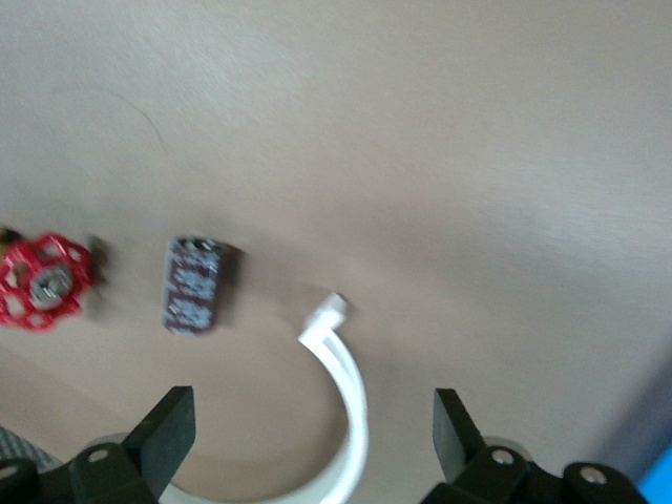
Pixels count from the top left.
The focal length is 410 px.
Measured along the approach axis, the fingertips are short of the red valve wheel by 1.5in.
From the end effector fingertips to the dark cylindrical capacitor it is 3.4in.
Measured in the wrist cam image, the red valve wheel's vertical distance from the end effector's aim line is 1.8in up.
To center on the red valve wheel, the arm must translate left.
